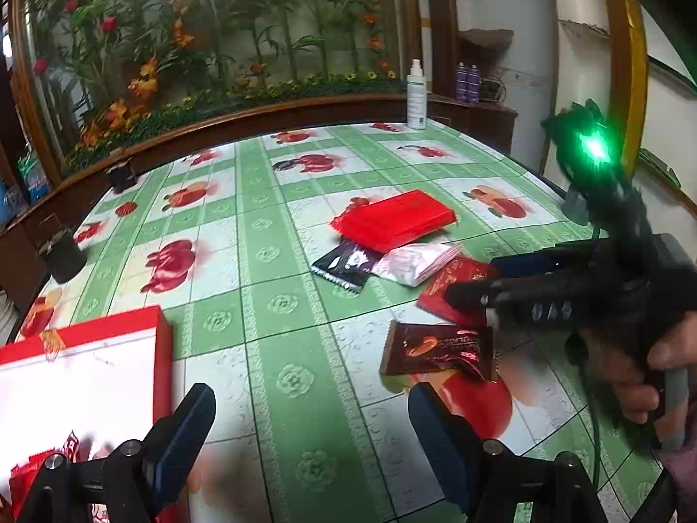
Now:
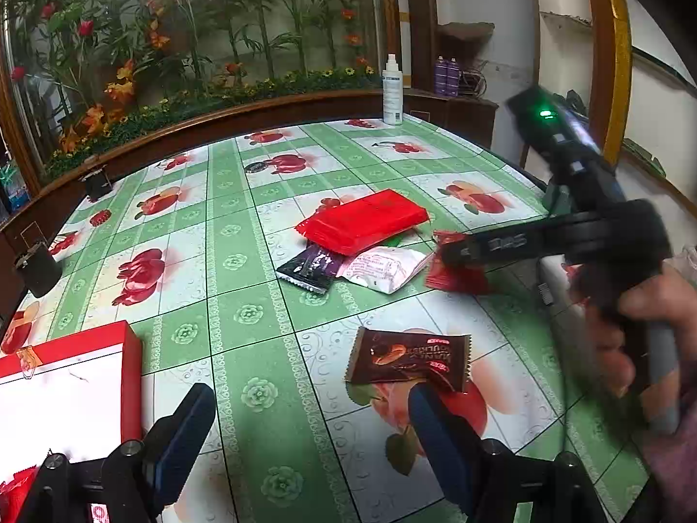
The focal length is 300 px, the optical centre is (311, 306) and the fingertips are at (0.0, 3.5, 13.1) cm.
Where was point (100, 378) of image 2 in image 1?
[129, 361]
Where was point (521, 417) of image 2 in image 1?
[543, 409]
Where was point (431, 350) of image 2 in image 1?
[461, 341]
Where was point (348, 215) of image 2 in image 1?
[380, 214]
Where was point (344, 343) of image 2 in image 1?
[377, 333]
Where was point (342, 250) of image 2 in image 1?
[377, 247]
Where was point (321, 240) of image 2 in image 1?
[357, 237]
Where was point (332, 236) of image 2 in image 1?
[366, 234]
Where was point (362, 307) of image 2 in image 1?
[394, 300]
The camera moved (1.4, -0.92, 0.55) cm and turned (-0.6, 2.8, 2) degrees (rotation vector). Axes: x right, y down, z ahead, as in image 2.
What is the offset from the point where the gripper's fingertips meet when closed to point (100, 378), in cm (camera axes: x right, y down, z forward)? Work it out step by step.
In image 1: (129, 361)
Lens distortion: too large to triangulate
Depth: about 18.5 cm
Right of the camera: about -16.3 cm
Down from the camera: about 5.5 cm
From the fingertips = (right, down, depth) - fingertips = (-16.3, 5.5, 18.5) - (0.0, 3.5, 13.1) = (-16.3, 2.0, 5.4) cm
If I closed now, would that point be between the fingertips? no
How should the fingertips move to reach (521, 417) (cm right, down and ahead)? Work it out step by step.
In image 1: (543, 409)
Lens distortion: noticeable, but triangulation still works here
Corrected for the turn = (543, 409) rotated by (0.6, -2.8, -2) degrees = (523, 394)
Disparity in y = 394 - 417 = -23 px
Pixels from centre = 394 - 306 = 88 px
Depth = (focal length * move down - pixels from centre * move ahead) / disparity = (300 * (-0.92) - 88 * 0.55) / (-23) = (-276 - 48.4) / (-23) = -324.4 / (-23) = 14.1 cm
Right of the camera: about 13.0 cm
Down from the camera: about 6.8 cm
From the fingertips = (right, down, depth) - fingertips = (13.0, 6.8, 14.1) - (0.0, 3.5, 13.1) = (13.0, 3.3, 1.0) cm
If I closed now, would that point be between the fingertips? no
